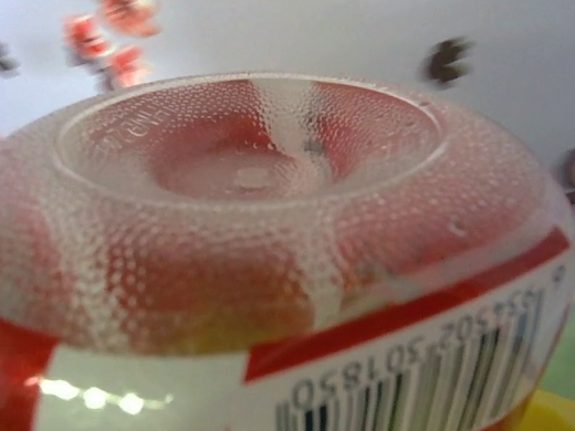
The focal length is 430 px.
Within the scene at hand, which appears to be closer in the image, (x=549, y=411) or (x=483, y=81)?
(x=549, y=411)

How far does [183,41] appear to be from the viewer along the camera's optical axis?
38.5cm

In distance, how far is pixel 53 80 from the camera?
459 mm

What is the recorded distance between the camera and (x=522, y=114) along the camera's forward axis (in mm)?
358

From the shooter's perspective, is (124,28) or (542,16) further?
(124,28)

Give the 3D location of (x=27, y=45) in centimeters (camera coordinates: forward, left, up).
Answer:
(43.3, 27.2, 17.7)

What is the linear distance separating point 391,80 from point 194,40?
0.18m

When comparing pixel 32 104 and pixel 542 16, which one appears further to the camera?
pixel 32 104

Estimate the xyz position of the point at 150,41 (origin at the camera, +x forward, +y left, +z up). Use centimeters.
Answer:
(39.3, 12.7, 16.2)

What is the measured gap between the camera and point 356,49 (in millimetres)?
351

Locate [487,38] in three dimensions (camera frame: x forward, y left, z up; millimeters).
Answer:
(321, -146, 130)

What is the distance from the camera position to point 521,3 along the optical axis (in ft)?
0.98

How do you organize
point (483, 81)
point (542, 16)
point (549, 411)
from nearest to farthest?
point (549, 411)
point (542, 16)
point (483, 81)

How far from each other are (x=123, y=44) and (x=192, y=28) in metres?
0.08

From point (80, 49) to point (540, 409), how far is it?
47.2cm

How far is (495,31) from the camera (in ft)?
1.04

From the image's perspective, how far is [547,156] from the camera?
38.0cm

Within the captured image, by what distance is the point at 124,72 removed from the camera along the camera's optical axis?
0.43 metres

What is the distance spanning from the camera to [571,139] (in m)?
0.36

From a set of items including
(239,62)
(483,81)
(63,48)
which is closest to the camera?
(483,81)

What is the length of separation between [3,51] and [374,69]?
391mm

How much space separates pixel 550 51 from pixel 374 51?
0.12 meters

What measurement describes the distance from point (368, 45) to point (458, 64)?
7.1cm
